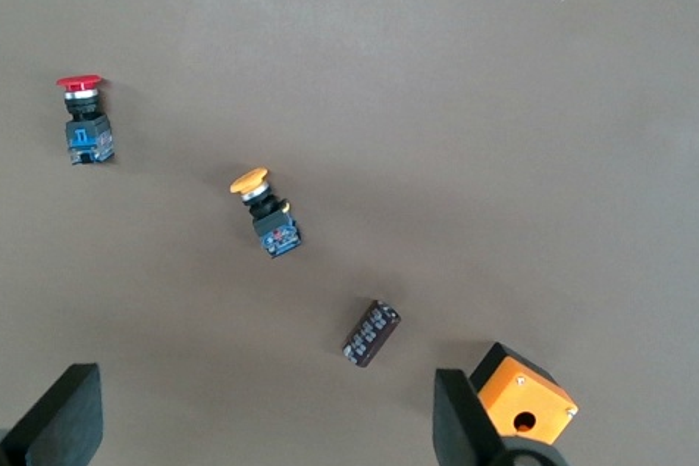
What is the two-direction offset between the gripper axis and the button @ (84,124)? 7.4 inches to the left; 2.6 inches up
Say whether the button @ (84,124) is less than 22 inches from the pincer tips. Yes
